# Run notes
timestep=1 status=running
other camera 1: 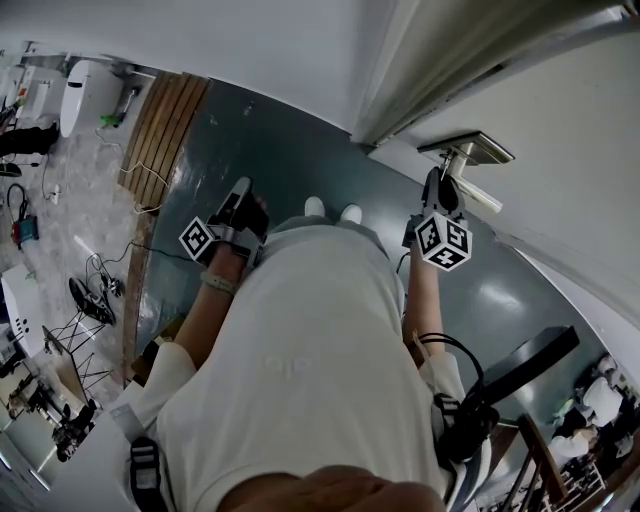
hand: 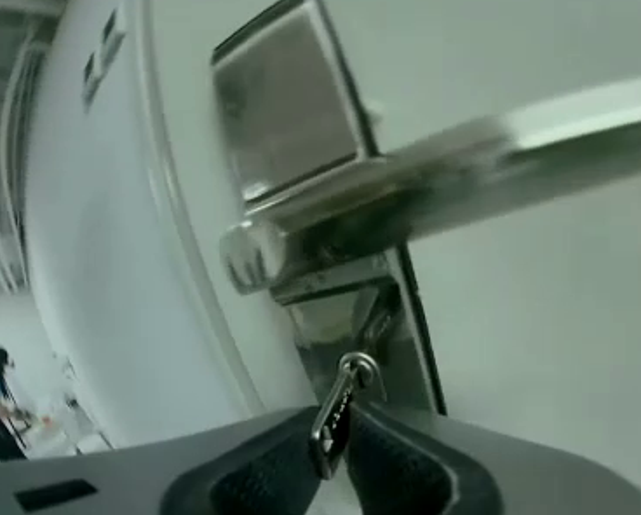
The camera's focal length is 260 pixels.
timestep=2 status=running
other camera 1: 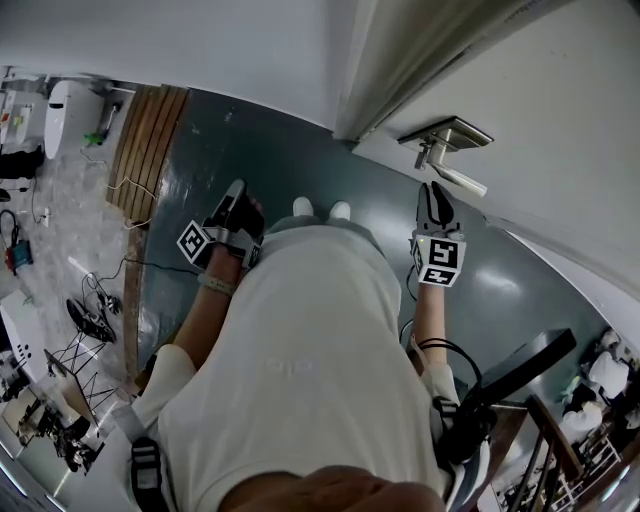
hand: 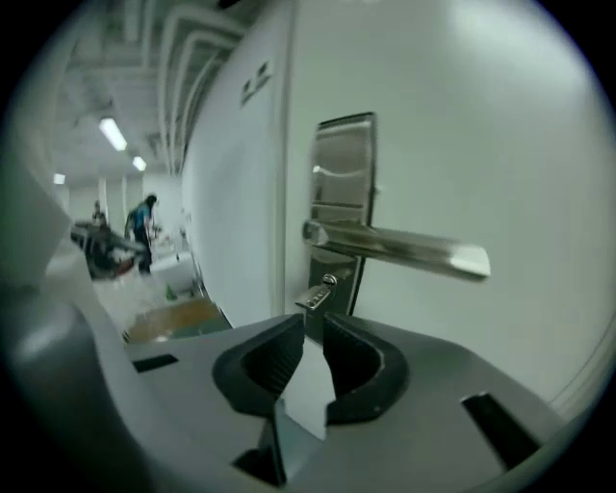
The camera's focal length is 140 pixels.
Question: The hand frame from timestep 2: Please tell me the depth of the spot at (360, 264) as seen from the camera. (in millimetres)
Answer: About 168mm

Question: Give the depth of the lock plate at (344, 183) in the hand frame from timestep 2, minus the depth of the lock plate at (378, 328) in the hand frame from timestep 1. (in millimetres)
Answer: 33mm

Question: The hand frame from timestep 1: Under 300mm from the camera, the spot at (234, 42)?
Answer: Yep

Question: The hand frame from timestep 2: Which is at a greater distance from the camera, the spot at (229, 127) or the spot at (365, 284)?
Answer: The spot at (229, 127)

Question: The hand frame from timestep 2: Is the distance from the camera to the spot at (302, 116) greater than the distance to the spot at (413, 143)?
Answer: Yep

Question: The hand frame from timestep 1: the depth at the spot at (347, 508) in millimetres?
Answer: About 183mm

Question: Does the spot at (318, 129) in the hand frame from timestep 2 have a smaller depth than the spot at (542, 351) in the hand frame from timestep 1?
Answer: Nope

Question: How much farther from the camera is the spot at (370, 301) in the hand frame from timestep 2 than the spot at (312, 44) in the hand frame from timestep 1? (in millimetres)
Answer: 55mm

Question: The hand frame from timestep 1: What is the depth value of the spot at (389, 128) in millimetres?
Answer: About 115mm

